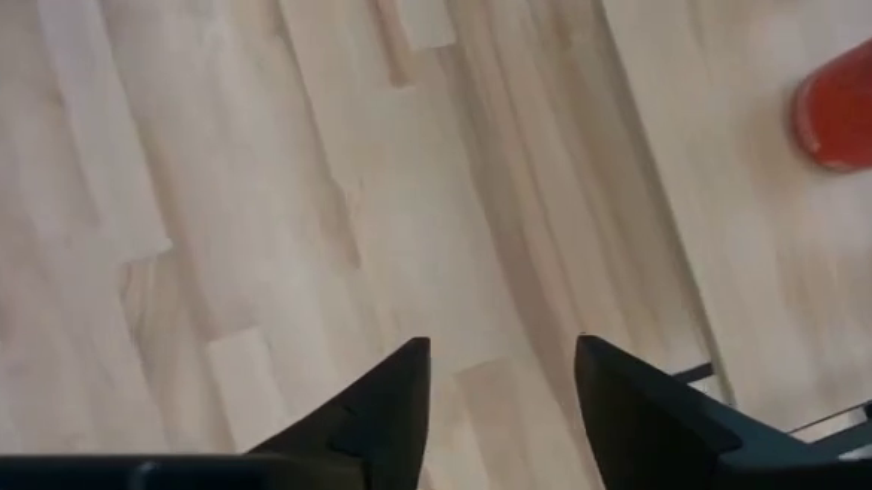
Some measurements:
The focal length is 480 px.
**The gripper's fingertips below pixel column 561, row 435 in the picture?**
no

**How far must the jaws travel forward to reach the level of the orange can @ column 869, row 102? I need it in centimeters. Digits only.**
14.4

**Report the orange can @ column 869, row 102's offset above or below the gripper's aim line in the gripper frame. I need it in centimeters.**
up by 5.2

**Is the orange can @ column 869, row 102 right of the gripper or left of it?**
right

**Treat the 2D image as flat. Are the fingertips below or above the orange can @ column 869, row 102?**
below

